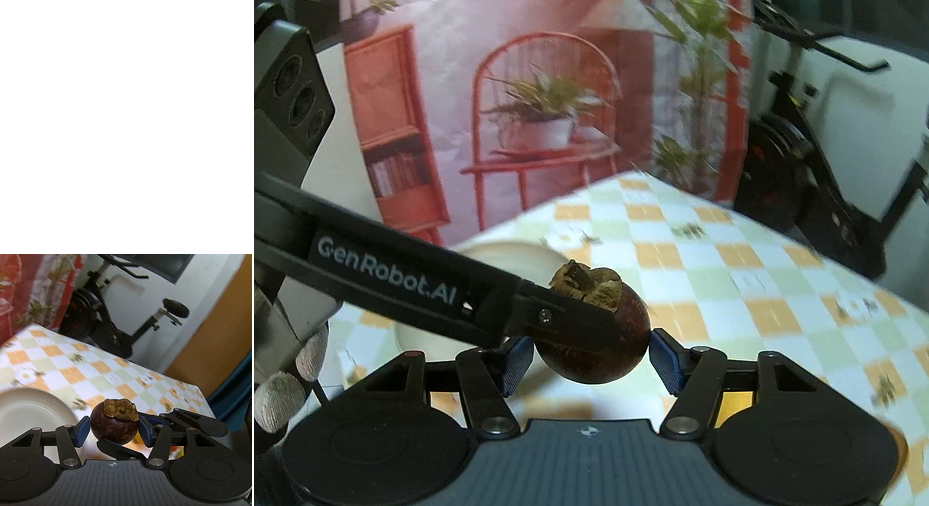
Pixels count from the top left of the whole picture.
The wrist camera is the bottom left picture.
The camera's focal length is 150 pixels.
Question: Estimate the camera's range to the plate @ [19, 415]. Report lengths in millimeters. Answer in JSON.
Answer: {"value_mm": 195}

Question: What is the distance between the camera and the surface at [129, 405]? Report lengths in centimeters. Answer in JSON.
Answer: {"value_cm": 14.3}

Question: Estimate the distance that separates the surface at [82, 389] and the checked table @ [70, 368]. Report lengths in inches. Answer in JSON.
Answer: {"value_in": 2.9}

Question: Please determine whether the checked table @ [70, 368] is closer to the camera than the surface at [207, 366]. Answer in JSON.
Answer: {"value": true}

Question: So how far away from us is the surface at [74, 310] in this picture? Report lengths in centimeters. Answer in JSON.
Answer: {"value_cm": 103.7}

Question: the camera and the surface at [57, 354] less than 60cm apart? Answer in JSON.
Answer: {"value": true}

